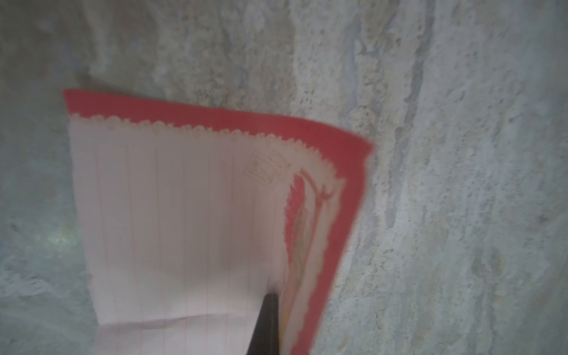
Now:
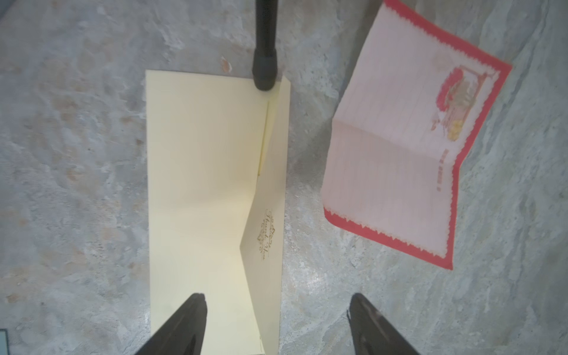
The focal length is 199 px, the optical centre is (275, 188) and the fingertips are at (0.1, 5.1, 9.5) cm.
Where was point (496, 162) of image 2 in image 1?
[414, 230]
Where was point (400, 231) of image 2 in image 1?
out of view
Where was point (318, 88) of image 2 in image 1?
[1, 295]
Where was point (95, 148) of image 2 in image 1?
out of view
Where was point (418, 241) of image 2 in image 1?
out of view
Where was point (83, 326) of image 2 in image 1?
out of view
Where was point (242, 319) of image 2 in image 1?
out of view
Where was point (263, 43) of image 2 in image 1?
out of view
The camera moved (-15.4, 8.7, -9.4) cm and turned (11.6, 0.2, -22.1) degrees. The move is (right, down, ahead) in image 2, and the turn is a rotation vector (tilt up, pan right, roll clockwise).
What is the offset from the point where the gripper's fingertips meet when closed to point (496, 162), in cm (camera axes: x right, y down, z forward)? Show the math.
Match in image 1: (414, 230)
Lens distortion: small
Corrected for the turn = (414, 230) rotated by (-11.6, -0.2, 22.1) degrees = (390, 329)
Parallax in y = 329 - 162 = 167 px
Pixels from centre = 329 - 188 = 141 px
Depth = (focal length * move down - pixels from centre * move ahead) / parallax = (199 * 8.7 - 141 * (-9.4)) / 167 = (1731.3 - (-1325.4)) / 167 = 3056.7 / 167 = 18.3 cm
Right of the camera ≈ 20.4 cm
Down from the camera ≈ -2.2 cm
From the fingertips = (right, down, depth) - fingertips = (20.4, -2.2, 18.3) - (0.1, 5.1, 9.5) = (20.3, -7.3, 8.8) cm
Between the fingers? no
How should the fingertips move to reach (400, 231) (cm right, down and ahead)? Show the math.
Match in image 1: out of view, so can't triangulate
Depth ≈ 17.1 cm
Right of the camera ≈ 10.8 cm
Down from the camera ≈ 3.5 cm
From the fingertips = (right, down, depth) - fingertips = (10.8, 3.5, 17.1) - (0.1, 5.1, 9.5) = (10.7, -1.6, 7.6) cm
Between the fingers? no
